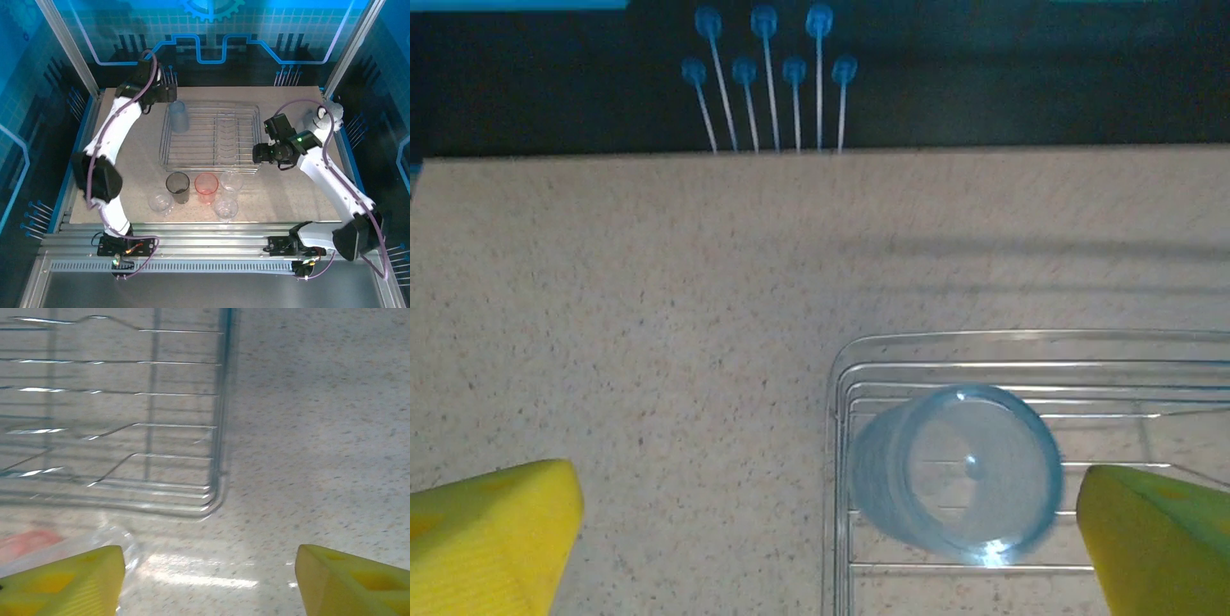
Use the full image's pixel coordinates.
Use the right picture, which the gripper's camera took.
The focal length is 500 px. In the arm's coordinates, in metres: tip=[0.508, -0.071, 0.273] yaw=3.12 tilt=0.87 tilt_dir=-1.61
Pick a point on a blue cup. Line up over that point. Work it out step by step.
Blue cup: pixel (961, 472)
Where the gripper would land: (816, 509)
Error right in the image: about 0.052 m
Error up in the image: about 0.011 m
Image right, in the arm's axes = (cos(yaw), sin(yaw)) = (cos(3.12), sin(3.12)) = (-1.000, 0.022)
Image up, in the arm's axes = (-sin(yaw), cos(yaw)) = (-0.022, -1.000)
Move = error right * image right + error up * image up = 0.052 * (-1.000, 0.022) + 0.011 * (-0.022, -1.000) = (-0.052, -0.010) m
New position = tip + move = (0.508, -0.071) + (-0.052, -0.010) = (0.456, -0.081) m
Distance to move = sqrt((-0.052)^2 + (-0.010)^2) = 0.053 m
Lined up already (within 0.02 m)? 0.053 >= 0.02, so no
